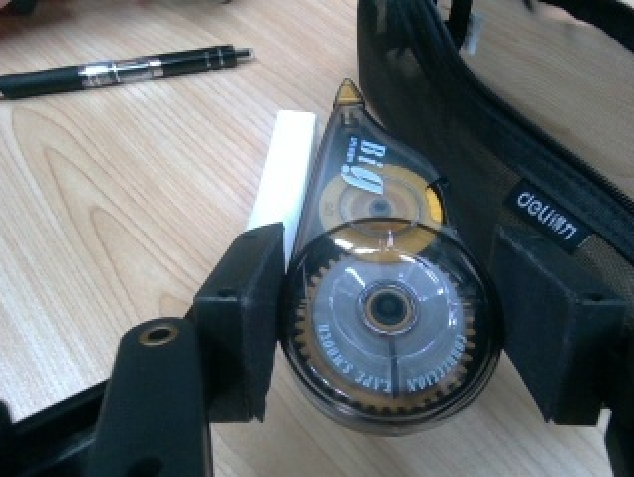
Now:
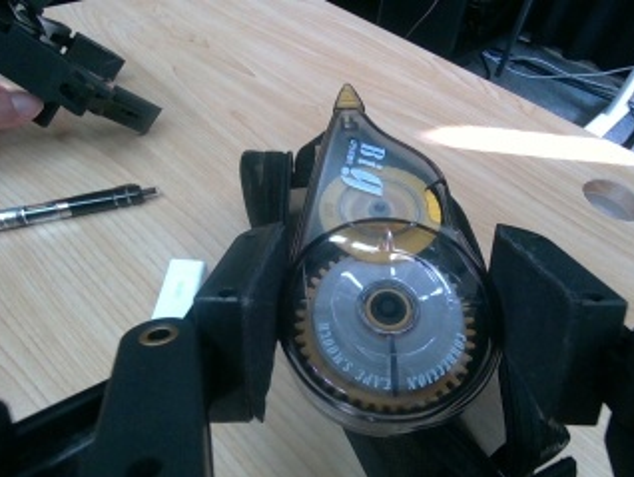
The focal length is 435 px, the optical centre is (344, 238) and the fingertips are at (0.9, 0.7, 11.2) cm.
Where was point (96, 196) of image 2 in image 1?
[188, 55]
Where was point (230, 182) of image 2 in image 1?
[326, 50]
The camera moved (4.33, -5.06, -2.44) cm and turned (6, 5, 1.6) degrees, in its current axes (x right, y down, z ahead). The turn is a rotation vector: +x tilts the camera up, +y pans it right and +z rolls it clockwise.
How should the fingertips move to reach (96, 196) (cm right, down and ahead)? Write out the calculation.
Same point in image 1: (188, 55)
Lens distortion: small
With the camera's turn undone = (188, 55) rotated by (-6, -5, -1.6) degrees = (146, 106)
Disparity in y = 106 - 196 = -90 px
Pixels from centre = 106 - 238 = -132 px
Depth = (focal length × move down - pixels from centre × move ahead) / disparity = (435 × (-5.06) - (-132) × (-2.44)) / (-90) = (-2201.1 - 322.08) / (-90) = -2523.18 / (-90) = 28.0 cm
Right of the camera = (x - centre x) × depth / focal length = (96 - 344) × 28.0 / 435 = -16.0 cm
Down from the camera = (y - centre y) × depth / focal length = (196 - 238) × 28.0 / 435 = -2.7 cm
From the fingertips = (right, down, depth) - fingertips = (-16.0, -2.7, 28.0) - (0.9, 0.7, 11.2) = (-16.9, -3.4, 16.8) cm
Would closing now pinch that exact spot? no
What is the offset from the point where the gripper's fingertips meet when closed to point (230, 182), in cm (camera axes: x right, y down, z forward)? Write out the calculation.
Same point in image 1: (326, 50)
Lens distortion: small
With the camera's turn undone = (326, 50) rotated by (-6, -5, -1.6) degrees = (285, 102)
Disparity in y = 102 - 182 = -80 px
Pixels from centre = 102 - 238 = -136 px
Depth = (focal length × move down - pixels from centre × move ahead) / disparity = (435 × (-5.06) - (-136) × (-2.44)) / (-80) = (-2201.1 - 331.84) / (-80) = -2532.94 / (-80) = 31.7 cm
Right of the camera = (x - centre x) × depth / focal length = (230 - 344) × 31.7 / 435 = -8.3 cm
Down from the camera = (y - centre y) × depth / focal length = (182 - 238) × 31.7 / 435 = -4.1 cm
From the fingertips = (right, down, depth) - fingertips = (-8.3, -4.1, 31.7) - (0.9, 0.7, 11.2) = (-9.2, -4.8, 20.5) cm
Would closing now pinch that exact spot? no
